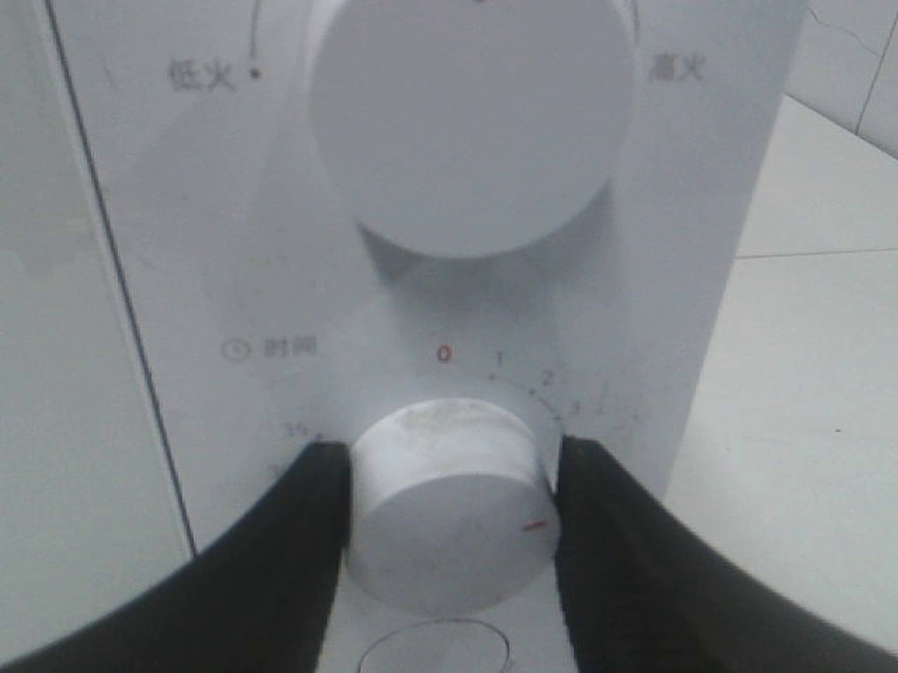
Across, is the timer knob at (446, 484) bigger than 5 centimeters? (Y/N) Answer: N
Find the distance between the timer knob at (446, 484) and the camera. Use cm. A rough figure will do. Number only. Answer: 11
